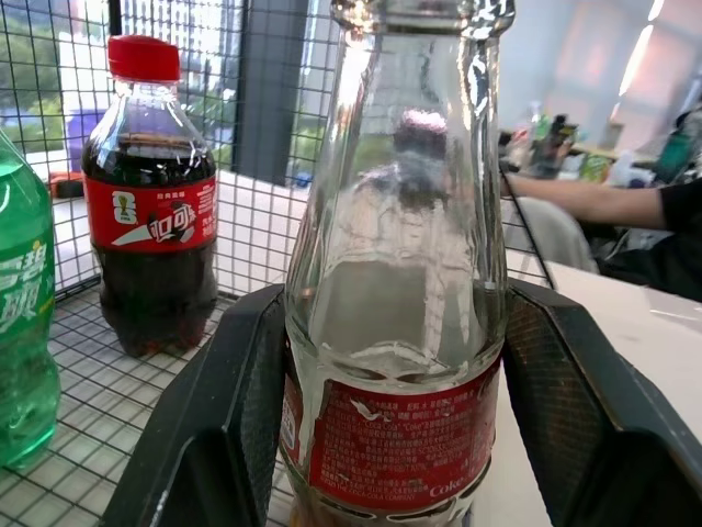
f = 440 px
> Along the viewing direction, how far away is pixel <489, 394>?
About 8.1 cm from the camera.
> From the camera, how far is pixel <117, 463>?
Roughly 18.8 cm from the viewpoint.
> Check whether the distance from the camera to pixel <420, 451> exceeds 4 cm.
yes
